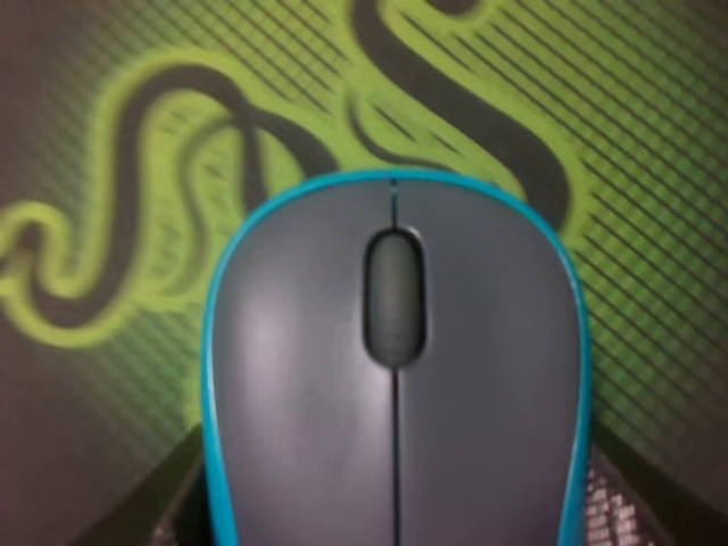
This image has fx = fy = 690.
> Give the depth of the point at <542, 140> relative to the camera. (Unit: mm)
Maybe 141 millimetres.
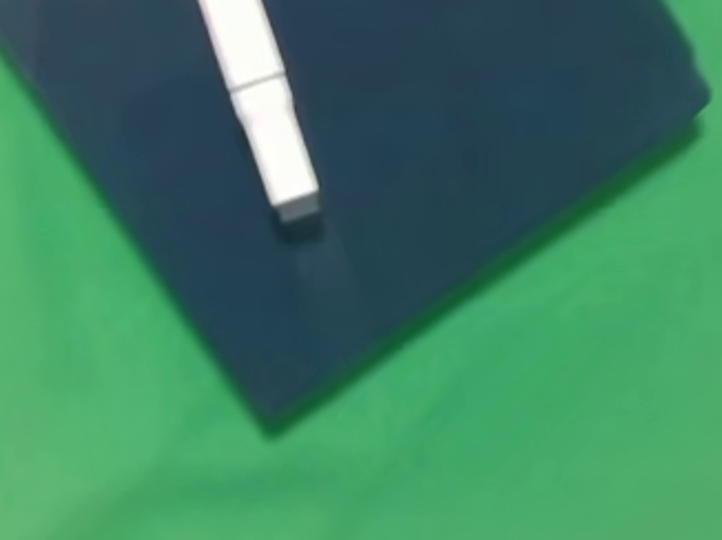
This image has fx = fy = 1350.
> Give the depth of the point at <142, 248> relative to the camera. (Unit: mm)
Maybe 370 millimetres.
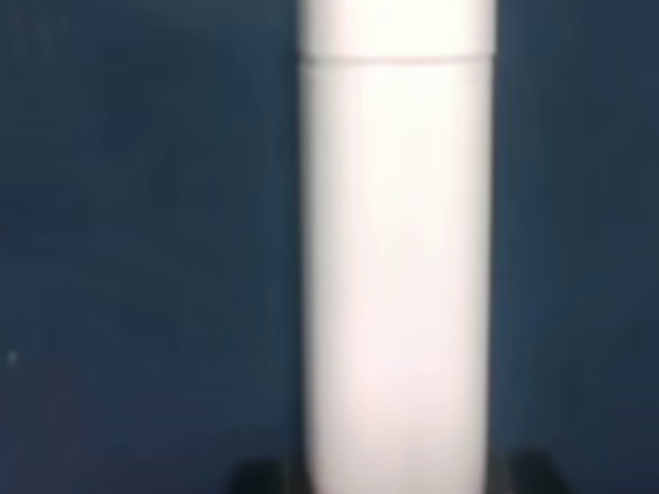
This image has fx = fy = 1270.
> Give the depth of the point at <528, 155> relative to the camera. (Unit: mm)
Maybe 127 millimetres.
